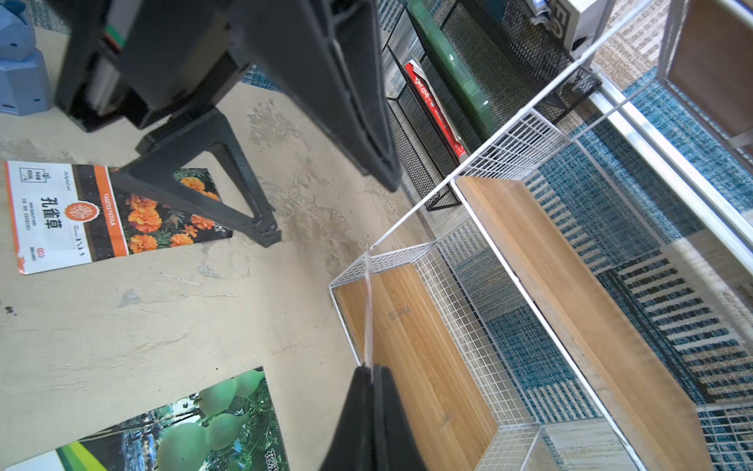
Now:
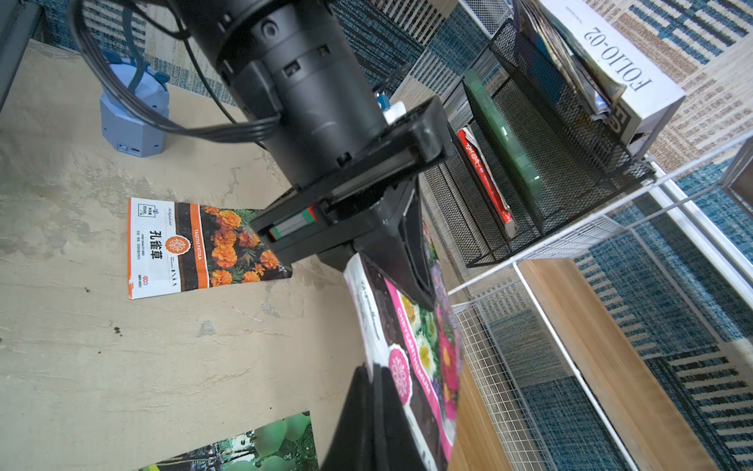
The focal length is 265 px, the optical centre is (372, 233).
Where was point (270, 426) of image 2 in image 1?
[217, 387]
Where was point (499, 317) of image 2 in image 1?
[465, 257]
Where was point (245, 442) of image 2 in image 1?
[188, 405]
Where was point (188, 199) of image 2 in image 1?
[92, 161]
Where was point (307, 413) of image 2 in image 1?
[260, 369]
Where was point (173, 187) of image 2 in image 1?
[69, 148]
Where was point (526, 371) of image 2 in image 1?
[493, 304]
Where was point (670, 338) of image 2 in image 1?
[619, 249]
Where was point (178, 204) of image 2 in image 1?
[77, 166]
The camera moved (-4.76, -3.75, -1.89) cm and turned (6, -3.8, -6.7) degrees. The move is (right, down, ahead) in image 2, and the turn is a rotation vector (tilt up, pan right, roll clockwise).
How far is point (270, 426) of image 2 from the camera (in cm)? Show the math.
Match in image 1: (217, 387)
Lens distortion: small, but non-square pixels can throw off triangulation
Depth by eye ≈ 27.9 cm
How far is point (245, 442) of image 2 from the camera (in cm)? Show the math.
Match in image 1: (188, 405)
Lens distortion: small, but non-square pixels can throw off triangulation
Depth by eye ≈ 26.1 cm
